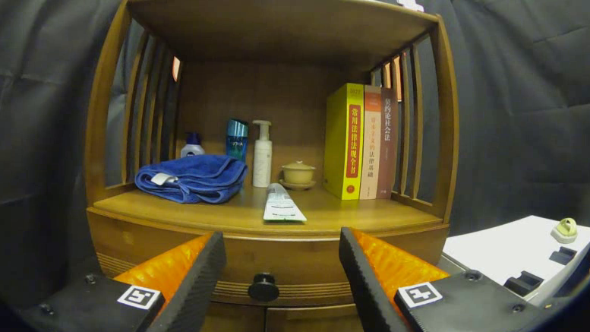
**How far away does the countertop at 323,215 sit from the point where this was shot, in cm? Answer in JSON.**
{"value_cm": 39.2}

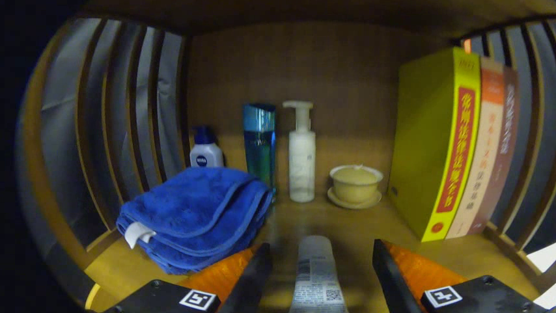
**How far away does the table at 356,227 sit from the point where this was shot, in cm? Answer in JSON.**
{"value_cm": 26.6}

